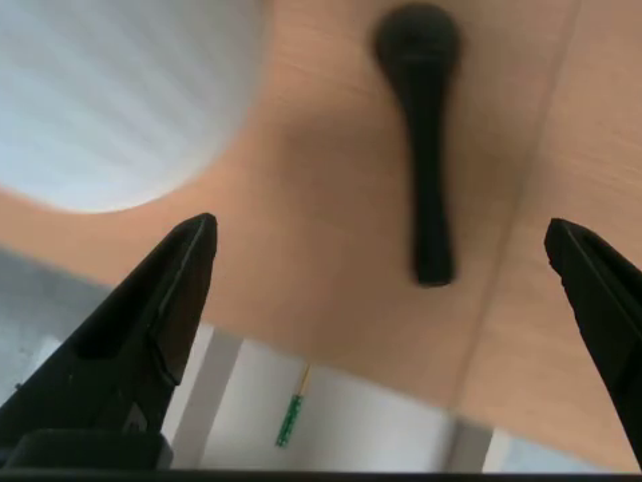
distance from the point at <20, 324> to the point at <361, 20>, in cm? approximately 115 centimeters
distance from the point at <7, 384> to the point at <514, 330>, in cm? approximately 121 centimeters
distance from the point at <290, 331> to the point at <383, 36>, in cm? approximately 16 centimeters
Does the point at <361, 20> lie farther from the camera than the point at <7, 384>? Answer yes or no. no
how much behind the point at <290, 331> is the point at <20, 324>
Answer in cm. approximately 86 centimeters
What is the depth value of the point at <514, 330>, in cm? approximately 20 centimeters
